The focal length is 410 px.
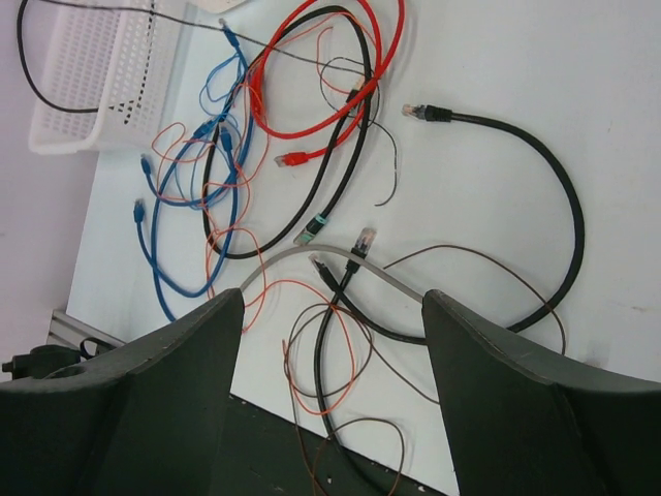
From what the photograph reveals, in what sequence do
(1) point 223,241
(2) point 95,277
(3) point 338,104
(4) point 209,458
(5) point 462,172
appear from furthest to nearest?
(2) point 95,277, (1) point 223,241, (3) point 338,104, (5) point 462,172, (4) point 209,458

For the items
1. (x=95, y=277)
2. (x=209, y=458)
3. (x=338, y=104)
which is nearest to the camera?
(x=209, y=458)

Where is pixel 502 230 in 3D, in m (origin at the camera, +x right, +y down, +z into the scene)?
(0.131, -0.015, 0.314)

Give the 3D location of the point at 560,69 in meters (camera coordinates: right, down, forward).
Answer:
(0.172, -0.138, 0.306)

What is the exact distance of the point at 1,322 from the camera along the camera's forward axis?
704mm

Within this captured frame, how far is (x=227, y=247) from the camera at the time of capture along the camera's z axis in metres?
0.491

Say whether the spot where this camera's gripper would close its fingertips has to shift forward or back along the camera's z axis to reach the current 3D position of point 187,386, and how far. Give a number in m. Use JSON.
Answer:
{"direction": "back", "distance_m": 0.055}

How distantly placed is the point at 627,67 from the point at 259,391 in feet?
1.406

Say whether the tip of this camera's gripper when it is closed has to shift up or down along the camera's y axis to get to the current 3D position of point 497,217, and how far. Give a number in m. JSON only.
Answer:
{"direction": "up", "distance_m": 0.043}

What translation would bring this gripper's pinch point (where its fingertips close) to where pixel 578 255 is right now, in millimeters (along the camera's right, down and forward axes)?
(170, -13, 128)

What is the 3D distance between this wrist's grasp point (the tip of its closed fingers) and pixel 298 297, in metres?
0.276

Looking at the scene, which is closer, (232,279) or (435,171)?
(435,171)

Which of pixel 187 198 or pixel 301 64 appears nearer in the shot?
pixel 301 64

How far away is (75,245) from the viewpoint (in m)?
0.775

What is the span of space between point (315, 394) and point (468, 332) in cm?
32.1

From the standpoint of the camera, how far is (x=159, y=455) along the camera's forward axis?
80 mm

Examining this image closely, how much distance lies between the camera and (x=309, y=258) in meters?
0.418

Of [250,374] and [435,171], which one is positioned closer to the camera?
[435,171]

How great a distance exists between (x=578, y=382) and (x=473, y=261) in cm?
26.9

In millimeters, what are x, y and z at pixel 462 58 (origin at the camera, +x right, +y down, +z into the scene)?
(113, -170, 355)

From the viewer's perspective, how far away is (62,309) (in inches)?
30.20

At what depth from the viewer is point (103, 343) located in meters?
0.623

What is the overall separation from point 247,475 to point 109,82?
0.519 metres

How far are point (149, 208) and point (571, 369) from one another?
64.4cm

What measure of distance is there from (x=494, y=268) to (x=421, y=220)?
75mm

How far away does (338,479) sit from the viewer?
0.361 meters

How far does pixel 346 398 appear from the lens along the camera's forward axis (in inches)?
14.64
